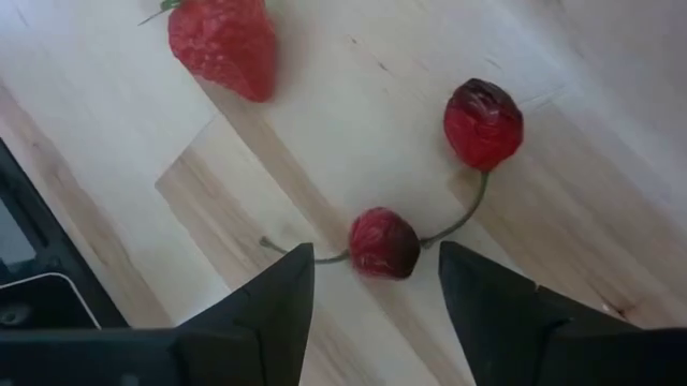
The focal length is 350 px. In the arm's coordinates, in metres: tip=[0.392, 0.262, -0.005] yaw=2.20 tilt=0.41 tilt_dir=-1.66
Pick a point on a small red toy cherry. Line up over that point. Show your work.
Small red toy cherry: at (382, 237)
Spot straight below the gripper: (378, 254)
Error right in the picture ≈ 0.003 m
Error up in the picture ≈ 0.006 m
Picture right, in the arm's axes = (cos(yaw), sin(yaw)) = (cos(2.20), sin(2.20)) = (-0.589, 0.808)
Picture up, in the arm's axes = (-sin(yaw), cos(yaw)) = (-0.808, -0.589)
Move = error right × picture right + error up × picture up = 0.003 × (-0.589, 0.808) + 0.006 × (-0.808, -0.589) = (-0.007, -0.001) m
Target = tip + move = (0.392, 0.262) + (-0.007, -0.001) = (0.385, 0.261) m
Distance to move = √((-0.007)² + (-0.001)²) = 0.007 m
Lined up to begin with (within 0.02 m)? 0.007 < 0.02, so yes
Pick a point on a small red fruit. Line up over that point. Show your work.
Small red fruit: at (222, 39)
Spot straight below the gripper: (378, 254)
Error right in the picture ≈ -0.042 m
Error up in the picture ≈ 0.064 m
Picture right, in the arm's axes = (cos(yaw), sin(yaw)) = (cos(2.20), sin(2.20)) = (-0.589, 0.808)
Picture up, in the arm's axes = (-sin(yaw), cos(yaw)) = (-0.808, -0.589)
Move = error right × picture right + error up × picture up = -0.042 × (-0.589, 0.808) + 0.064 × (-0.808, -0.589) = (-0.027, -0.072) m
Target = tip + move = (0.392, 0.262) + (-0.027, -0.072) = (0.365, 0.190) m
Distance to move = √((-0.027)² + (-0.072)²) = 0.077 m
Lined up to begin with (within 0.02 m)? 0.077 ≥ 0.02, so no
